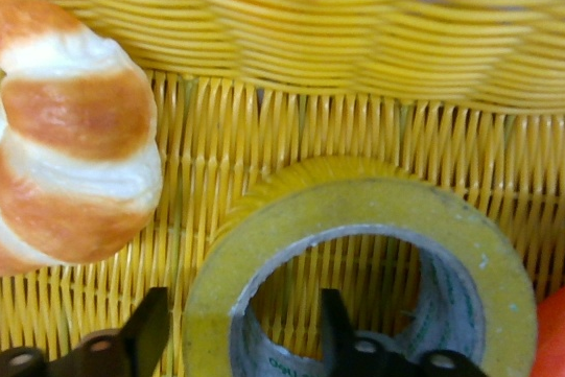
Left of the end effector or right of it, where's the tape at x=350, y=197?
right
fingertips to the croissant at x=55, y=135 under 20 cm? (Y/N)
Y
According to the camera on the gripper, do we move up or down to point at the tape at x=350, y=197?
up
